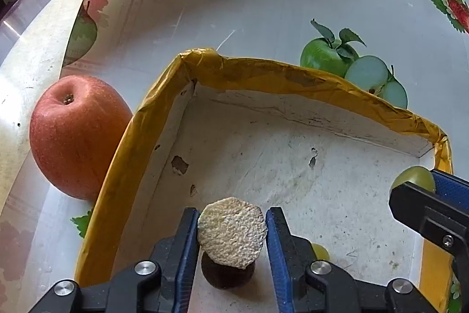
the pale cut chunk at x=232, y=226 measured width (m) ... 0.028
the pale cut chunk at x=232, y=226 range from camera (m) ... 0.110
d(the dark round fruit at x=222, y=276, the large red apple at x=80, y=117) (m) ... 0.108
